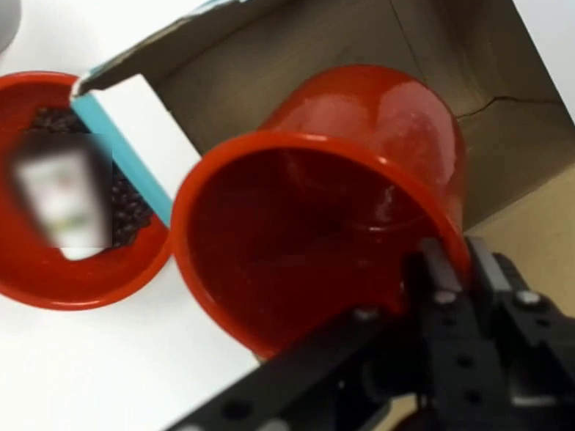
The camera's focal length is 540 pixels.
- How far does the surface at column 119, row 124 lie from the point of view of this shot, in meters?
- I'd estimate 0.263 m.
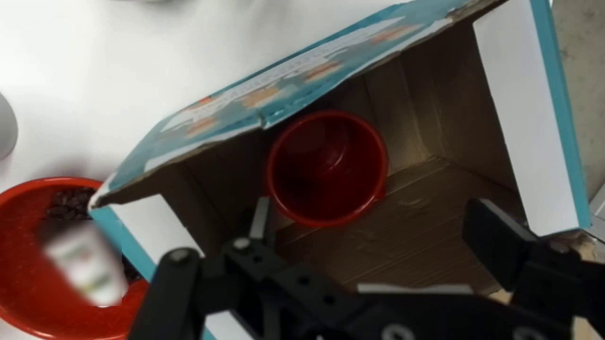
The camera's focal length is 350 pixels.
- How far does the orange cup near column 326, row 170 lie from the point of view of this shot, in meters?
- I'd estimate 0.348 m.
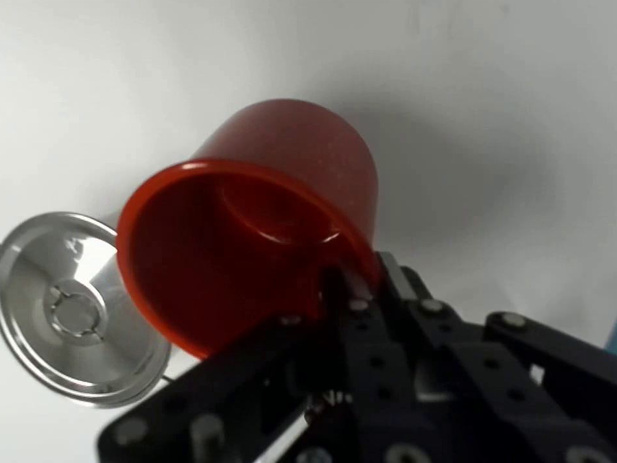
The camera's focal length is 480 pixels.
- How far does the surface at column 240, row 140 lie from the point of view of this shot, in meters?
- I'd estimate 0.144 m.
